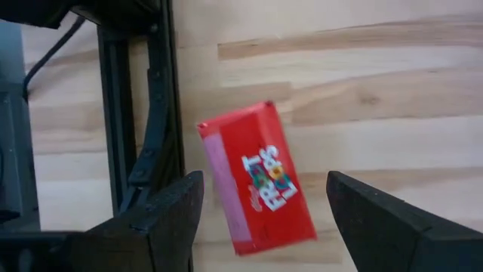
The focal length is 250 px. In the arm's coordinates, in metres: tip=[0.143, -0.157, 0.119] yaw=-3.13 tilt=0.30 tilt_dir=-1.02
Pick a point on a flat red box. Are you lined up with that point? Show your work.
Flat red box: at (256, 179)
Where the gripper would land: (271, 162)
Error right in the picture ≈ -0.009 m
Error up in the picture ≈ -0.011 m
Picture right, in the arm's axes = (cos(yaw), sin(yaw)) = (cos(-3.13), sin(-3.13)) = (-1.000, -0.012)
Picture up, in the arm's axes = (-sin(yaw), cos(yaw)) = (0.012, -1.000)
Move = error right * picture right + error up * picture up = -0.009 * (-1.000, -0.012) + (-0.011) * (0.012, -1.000) = (0.009, 0.011) m
Target = tip + move = (0.143, -0.157) + (0.009, 0.011) = (0.152, -0.146) m
Distance to move = sqrt(0.009^2 + 0.011^2) = 0.014 m
Lined up (within 0.02 m)? 0.014 < 0.02, so yes
